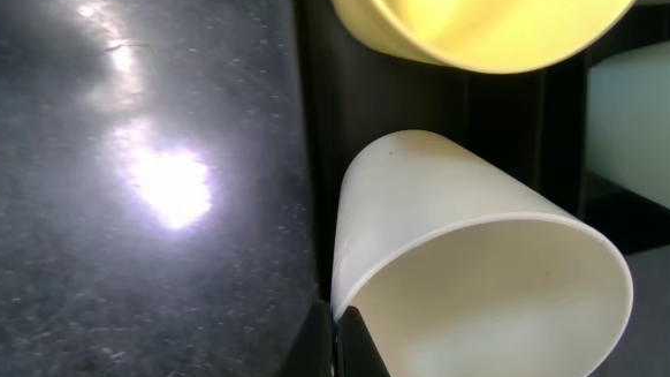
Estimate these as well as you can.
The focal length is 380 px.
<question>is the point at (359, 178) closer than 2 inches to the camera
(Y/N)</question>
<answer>N</answer>
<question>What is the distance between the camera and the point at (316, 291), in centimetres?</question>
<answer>Roughly 18.1 centimetres.</answer>
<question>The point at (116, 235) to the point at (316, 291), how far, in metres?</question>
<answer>That's roughly 0.092 metres.</answer>
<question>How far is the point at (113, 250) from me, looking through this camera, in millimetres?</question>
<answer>163 millimetres or so.</answer>
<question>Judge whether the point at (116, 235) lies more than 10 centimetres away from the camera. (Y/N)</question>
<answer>Y</answer>
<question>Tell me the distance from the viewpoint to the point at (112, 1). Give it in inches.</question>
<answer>Somewhere near 5.4 inches.</answer>
